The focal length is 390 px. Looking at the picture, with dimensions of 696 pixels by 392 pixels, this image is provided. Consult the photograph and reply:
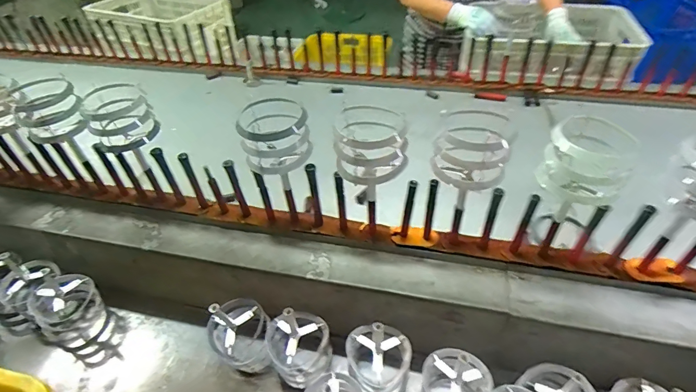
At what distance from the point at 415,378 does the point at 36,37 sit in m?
2.383

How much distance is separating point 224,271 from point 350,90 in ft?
2.465

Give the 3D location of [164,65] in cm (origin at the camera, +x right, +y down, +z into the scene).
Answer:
(-71.9, -51.1, 152.8)

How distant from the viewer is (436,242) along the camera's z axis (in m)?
0.753

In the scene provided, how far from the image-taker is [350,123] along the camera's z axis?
2.148ft

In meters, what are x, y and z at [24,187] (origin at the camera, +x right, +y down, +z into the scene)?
(-0.827, -0.022, 0.997)

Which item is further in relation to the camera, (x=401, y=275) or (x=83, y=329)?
(x=83, y=329)

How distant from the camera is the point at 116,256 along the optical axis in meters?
0.890

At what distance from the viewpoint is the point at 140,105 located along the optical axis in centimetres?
71.8

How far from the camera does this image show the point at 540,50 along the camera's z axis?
3.799 feet

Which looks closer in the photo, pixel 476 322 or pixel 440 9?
pixel 476 322

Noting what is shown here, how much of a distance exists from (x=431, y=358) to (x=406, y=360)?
0.048 metres

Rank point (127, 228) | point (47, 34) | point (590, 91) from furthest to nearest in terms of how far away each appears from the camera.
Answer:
point (47, 34), point (590, 91), point (127, 228)

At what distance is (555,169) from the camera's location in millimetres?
574

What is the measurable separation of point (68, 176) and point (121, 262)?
265 millimetres

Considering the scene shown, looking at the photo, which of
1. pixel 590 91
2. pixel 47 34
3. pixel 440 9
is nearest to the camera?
pixel 590 91

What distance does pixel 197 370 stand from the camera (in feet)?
2.671

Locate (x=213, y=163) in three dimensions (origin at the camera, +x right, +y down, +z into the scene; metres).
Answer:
(-0.489, -0.118, 1.418)

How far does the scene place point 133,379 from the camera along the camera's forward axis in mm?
811

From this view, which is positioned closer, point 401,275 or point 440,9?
point 401,275

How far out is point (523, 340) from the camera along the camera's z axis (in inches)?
27.26

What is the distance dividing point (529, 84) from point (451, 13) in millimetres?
422

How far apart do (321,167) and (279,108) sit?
74.4 cm
